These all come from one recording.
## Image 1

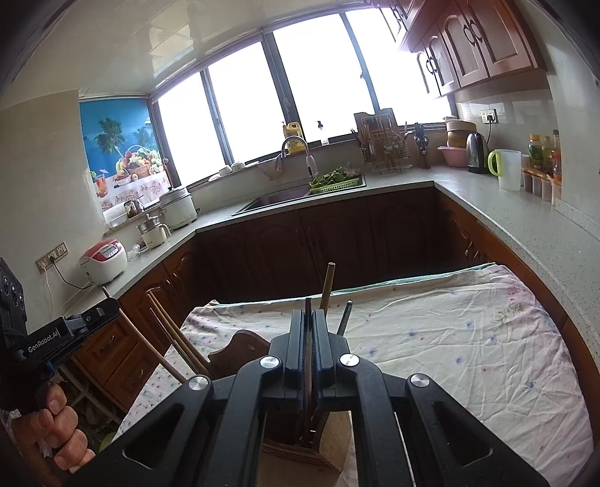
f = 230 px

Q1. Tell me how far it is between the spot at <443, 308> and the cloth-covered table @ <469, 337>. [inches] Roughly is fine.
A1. ~3 inches

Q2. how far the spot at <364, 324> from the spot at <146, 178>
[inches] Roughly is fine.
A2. ~86 inches

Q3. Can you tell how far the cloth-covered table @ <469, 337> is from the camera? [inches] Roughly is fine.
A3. ~11 inches

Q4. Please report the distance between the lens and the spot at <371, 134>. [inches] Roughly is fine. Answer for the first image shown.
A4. ~49 inches

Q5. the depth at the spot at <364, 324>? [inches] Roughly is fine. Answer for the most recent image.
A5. ~16 inches

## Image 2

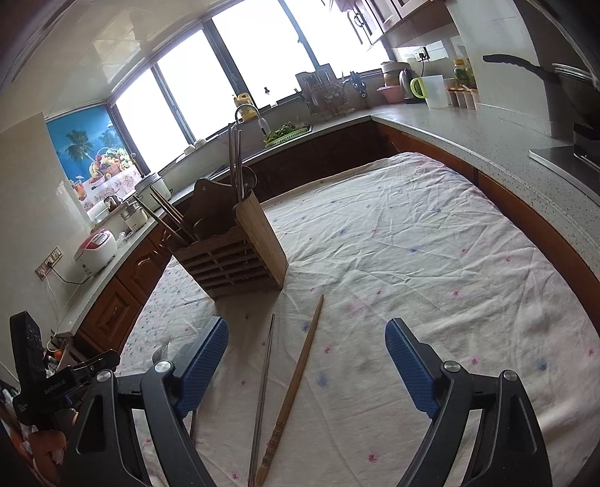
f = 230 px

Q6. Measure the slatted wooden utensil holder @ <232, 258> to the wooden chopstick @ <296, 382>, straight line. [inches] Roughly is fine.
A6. ~7 inches

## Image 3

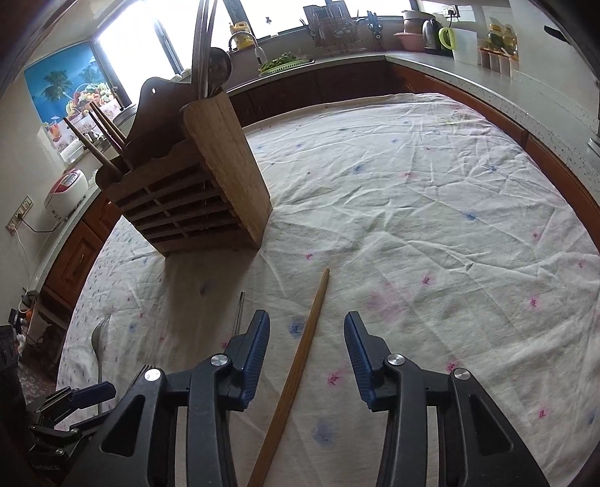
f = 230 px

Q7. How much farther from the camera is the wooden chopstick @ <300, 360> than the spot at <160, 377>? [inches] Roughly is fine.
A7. ~3 inches

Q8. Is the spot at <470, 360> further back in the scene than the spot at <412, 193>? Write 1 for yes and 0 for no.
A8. 0

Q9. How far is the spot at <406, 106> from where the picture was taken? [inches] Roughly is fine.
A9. ~13 inches

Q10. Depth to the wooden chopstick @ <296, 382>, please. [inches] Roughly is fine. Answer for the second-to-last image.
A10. ~8 inches

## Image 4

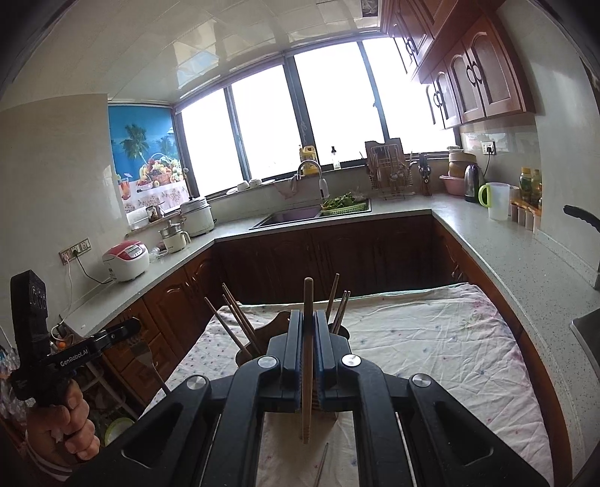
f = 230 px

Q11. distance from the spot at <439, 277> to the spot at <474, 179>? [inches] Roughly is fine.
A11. ~24 inches

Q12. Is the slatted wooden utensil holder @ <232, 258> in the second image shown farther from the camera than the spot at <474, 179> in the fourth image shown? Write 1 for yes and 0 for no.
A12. 0

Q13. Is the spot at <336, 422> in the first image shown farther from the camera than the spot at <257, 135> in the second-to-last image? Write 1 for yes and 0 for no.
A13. 0

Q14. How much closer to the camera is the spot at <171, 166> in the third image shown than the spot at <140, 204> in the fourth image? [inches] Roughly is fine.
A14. 57 inches

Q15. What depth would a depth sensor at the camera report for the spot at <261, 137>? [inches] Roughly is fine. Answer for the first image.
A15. ~69 inches

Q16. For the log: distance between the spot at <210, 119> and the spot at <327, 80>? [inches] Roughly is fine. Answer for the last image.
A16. ~48 inches

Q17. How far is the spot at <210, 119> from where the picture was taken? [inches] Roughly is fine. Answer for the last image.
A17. ~76 inches

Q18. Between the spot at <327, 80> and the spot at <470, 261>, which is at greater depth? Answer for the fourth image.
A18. The spot at <327, 80>

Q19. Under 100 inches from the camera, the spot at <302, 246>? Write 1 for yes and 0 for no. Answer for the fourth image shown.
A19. 1

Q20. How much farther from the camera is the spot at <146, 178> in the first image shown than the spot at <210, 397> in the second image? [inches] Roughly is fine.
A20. 57 inches

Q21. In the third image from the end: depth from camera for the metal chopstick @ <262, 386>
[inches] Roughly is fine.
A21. ~9 inches

